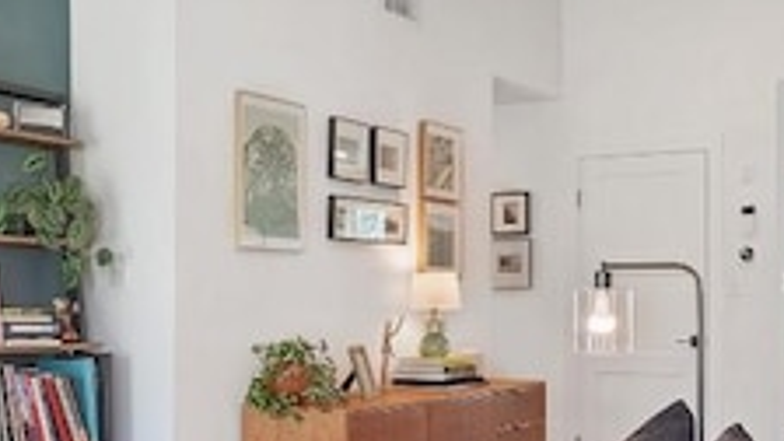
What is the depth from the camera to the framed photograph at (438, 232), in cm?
563.7
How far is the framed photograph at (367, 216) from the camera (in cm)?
517.6
